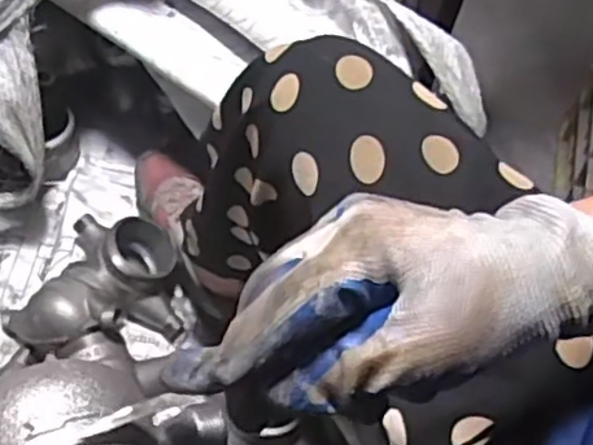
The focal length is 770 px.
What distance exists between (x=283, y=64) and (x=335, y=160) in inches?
3.06

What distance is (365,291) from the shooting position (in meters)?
0.278

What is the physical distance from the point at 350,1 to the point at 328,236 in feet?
1.977

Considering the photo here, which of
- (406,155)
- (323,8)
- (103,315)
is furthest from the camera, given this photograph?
(323,8)

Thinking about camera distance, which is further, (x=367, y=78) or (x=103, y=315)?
(x=103, y=315)

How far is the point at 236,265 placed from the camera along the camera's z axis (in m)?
0.706

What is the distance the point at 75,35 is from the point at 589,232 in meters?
0.722

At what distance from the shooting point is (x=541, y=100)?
1248mm

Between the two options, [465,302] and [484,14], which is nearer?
[465,302]

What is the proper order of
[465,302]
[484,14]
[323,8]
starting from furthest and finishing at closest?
[484,14] > [323,8] > [465,302]

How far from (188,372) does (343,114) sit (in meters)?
0.230

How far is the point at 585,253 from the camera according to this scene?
29.3 cm

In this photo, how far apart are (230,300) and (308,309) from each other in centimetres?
54.1

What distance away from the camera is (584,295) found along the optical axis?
29.3cm

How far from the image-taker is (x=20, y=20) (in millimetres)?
725

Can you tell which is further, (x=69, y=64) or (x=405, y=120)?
(x=69, y=64)

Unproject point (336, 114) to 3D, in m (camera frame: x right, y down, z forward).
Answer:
(0.025, -0.067, 0.476)

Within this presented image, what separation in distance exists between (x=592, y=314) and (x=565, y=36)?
4.140 feet

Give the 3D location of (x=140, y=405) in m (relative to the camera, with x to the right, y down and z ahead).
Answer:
(-0.058, 0.067, 0.290)

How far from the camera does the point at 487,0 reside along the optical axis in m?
1.436

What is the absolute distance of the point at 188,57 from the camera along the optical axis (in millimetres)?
777

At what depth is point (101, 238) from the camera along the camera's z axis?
854mm

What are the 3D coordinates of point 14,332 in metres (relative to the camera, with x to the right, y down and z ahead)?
(-0.305, 0.119, 0.835)
